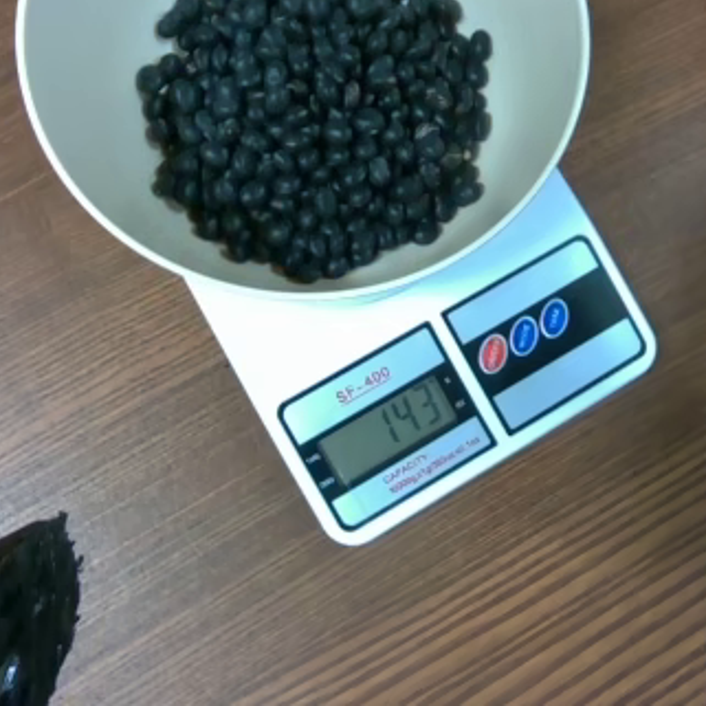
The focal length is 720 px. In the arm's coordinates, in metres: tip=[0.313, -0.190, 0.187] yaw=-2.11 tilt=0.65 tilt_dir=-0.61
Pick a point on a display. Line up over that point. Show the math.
Display: pixel (414, 412)
Where the gripper would land: (395, 487)
Error right in the image ≈ 0.006 m
Error up in the image ≈ 0.028 m
Image right, in the arm's axes = (cos(yaw), sin(yaw)) = (cos(-2.11), sin(-2.11)) = (-0.513, -0.858)
Image up, in the arm's axes = (-sin(yaw), cos(yaw)) = (0.858, -0.513)
Move = error right × image right + error up × image up = 0.006 × (-0.513, -0.858) + 0.028 × (0.858, -0.513) = (0.021, -0.020) m
Target = tip + move = (0.313, -0.190) + (0.021, -0.020) = (0.334, -0.210) m
Length of the move = √(0.021² + (-0.020)²) = 0.029 m
Lined up to begin with (within 0.02 m)? 0.029 ≥ 0.02, so no
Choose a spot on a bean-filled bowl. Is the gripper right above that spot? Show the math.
Bean-filled bowl: pixel (306, 71)
Where the gripper would land: (395, 487)
Error right in the image ≈ -0.035 m
Error up in the image ≈ 0.148 m
Image right, in the arm's axes = (cos(yaw), sin(yaw)) = (cos(-2.11), sin(-2.11)) = (-0.513, -0.858)
Image up, in the arm's axes = (-sin(yaw), cos(yaw)) = (0.858, -0.513)
Move = error right × image right + error up × image up = -0.035 × (-0.513, -0.858) + 0.148 × (0.858, -0.513) = (0.145, -0.046) m
Target = tip + move = (0.313, -0.190) + (0.145, -0.046) = (0.458, -0.236) m
Length of the move = √(0.145² + (-0.046)²) = 0.152 m
Lined up (within 0.02 m)? 0.152 ≥ 0.02, so no
